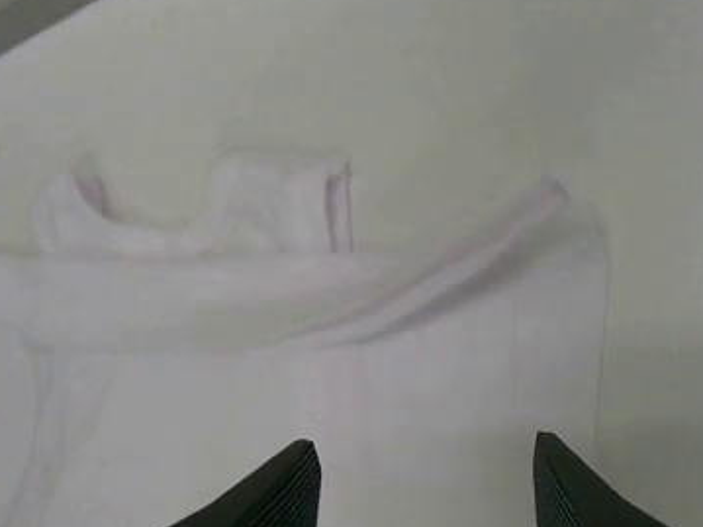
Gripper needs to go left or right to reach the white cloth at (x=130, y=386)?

left

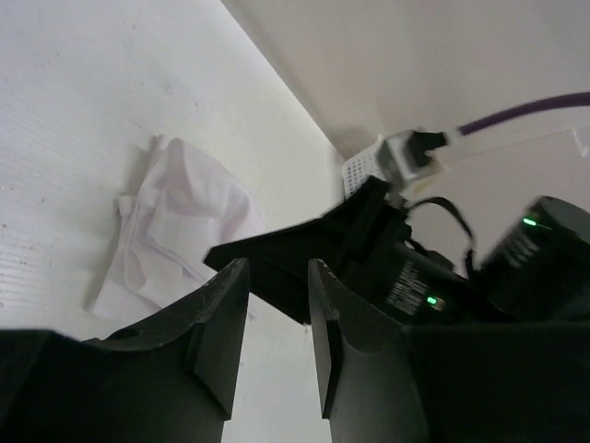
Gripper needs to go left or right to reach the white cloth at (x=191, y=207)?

left

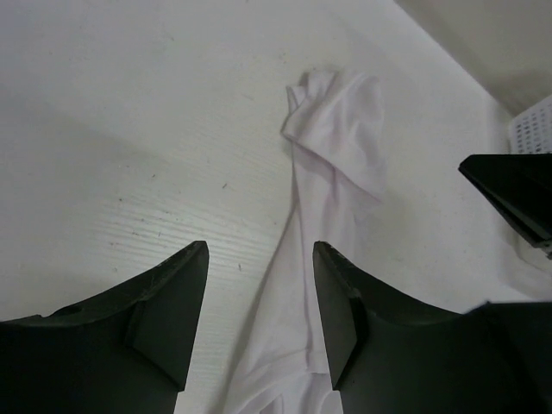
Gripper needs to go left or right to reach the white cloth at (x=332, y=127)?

right

